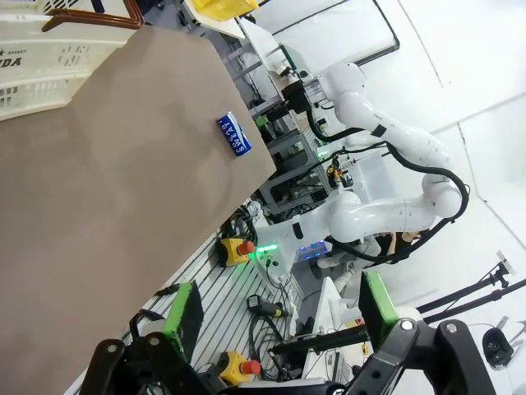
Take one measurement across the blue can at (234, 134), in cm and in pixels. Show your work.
Actual size ≈ 13.1 cm
Opposite edges: (223, 116), (245, 153)
Apparent size = √((245 − 223)² + (153 − 116)²) = 43 px
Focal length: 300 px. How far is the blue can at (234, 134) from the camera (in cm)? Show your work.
Depth = focal length × actual size ÷ apparent size = 300 × 13.1 ÷ 43 = 91.4 cm
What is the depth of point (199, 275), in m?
0.774
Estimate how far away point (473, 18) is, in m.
2.938
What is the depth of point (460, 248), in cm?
342.6
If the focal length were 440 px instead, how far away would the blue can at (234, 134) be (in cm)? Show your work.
Depth = focal length × actual size ÷ apparent size = 440 × 13.1 ÷ 43 = 134.0 cm
